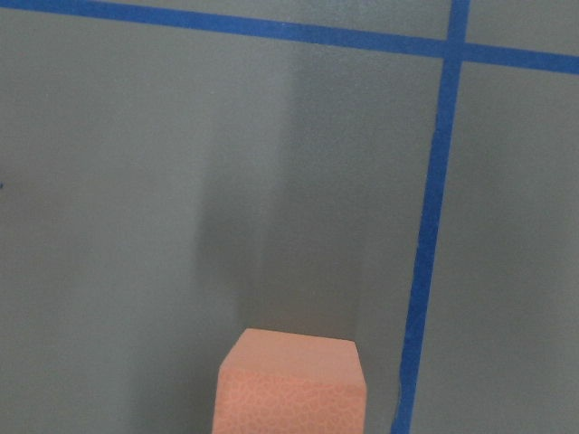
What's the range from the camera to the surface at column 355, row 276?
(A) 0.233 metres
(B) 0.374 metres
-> (A)
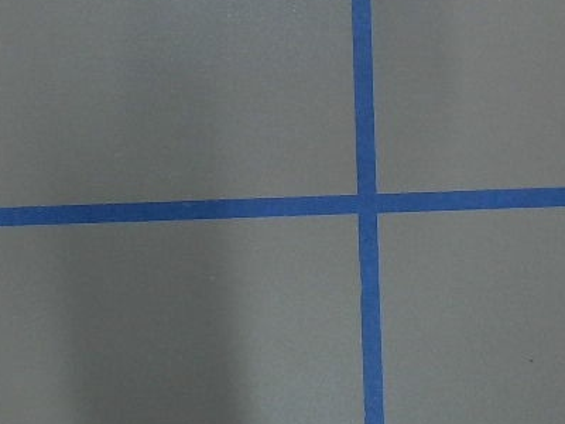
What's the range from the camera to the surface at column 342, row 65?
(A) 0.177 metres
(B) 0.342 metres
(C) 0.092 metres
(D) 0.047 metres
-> (B)
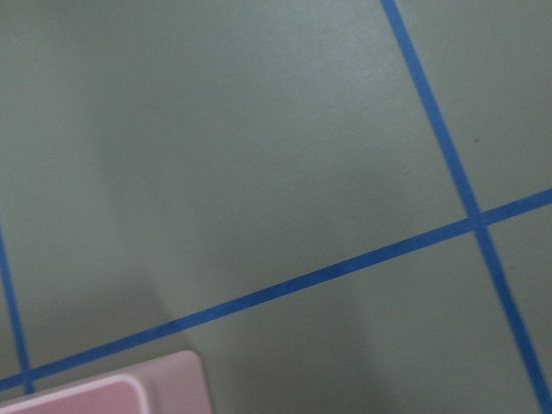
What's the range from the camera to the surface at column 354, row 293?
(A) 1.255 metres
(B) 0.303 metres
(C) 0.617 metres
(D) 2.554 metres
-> (B)
